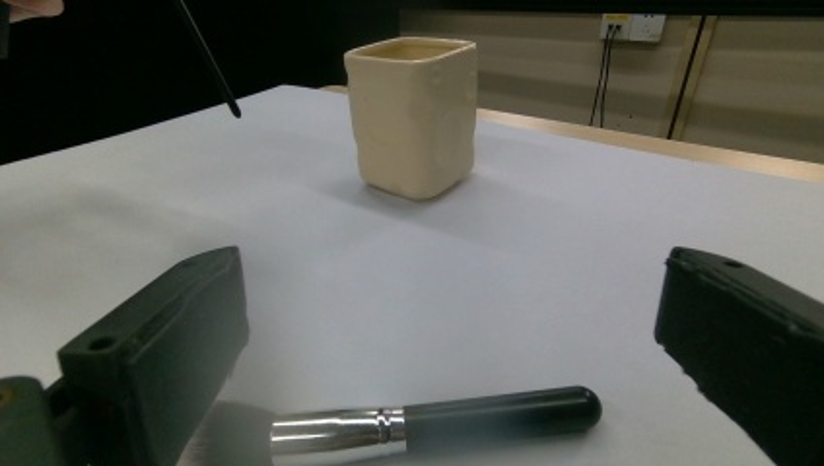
range to the cream square cup near x=416, y=115 - 293mm
width of the cream square cup near x=416, y=115 in scene - 97mm
direct distance the silver ferrule near x=337, y=435–the cream square cup near x=416, y=115 - 209mm
the cream square cup near x=416, y=115 estimated length - 138mm
the silver ferrule near x=337, y=435 z-depth - 161mm
